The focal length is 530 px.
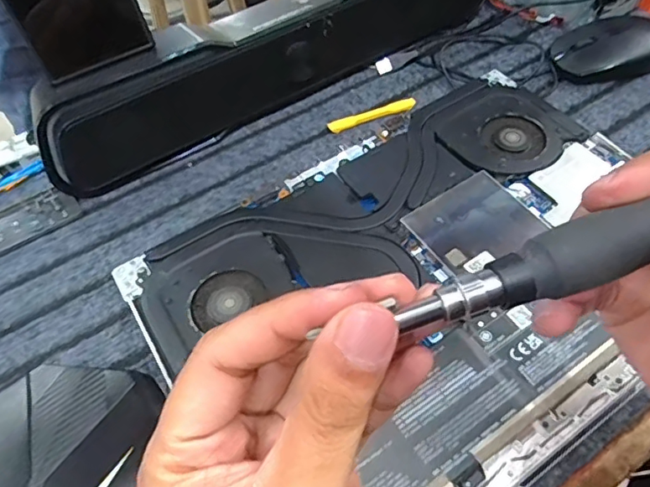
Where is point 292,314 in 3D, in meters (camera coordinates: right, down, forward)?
(-0.009, 0.020, 0.150)

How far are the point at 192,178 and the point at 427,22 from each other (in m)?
0.31

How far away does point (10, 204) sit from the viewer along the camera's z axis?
0.43m

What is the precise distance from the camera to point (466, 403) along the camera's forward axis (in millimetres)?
298

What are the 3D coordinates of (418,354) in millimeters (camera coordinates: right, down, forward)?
(29, 34, 166)

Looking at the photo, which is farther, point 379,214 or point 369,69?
point 369,69

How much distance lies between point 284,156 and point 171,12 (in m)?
1.64

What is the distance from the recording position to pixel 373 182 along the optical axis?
0.39 meters

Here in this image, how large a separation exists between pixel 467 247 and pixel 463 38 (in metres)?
0.26

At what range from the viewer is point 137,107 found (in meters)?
0.41

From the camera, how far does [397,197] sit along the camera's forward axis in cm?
38.1

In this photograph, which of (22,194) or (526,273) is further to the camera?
(22,194)

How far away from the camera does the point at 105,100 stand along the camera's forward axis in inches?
15.41

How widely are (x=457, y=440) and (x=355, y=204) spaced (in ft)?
0.56

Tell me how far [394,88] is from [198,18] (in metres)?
1.19

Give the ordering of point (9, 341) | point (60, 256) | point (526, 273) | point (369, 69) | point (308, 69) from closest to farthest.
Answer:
point (526, 273) < point (9, 341) < point (60, 256) < point (308, 69) < point (369, 69)

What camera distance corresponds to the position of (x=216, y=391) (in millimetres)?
157

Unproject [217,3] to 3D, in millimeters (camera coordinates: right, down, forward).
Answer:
(-404, -904, 1968)

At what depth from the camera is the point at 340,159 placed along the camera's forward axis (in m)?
0.41

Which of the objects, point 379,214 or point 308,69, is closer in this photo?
point 379,214

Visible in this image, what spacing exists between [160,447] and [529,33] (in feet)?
1.70

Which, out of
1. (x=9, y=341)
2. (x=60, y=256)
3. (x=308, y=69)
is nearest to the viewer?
(x=9, y=341)

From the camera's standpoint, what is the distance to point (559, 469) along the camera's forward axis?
11.54 inches
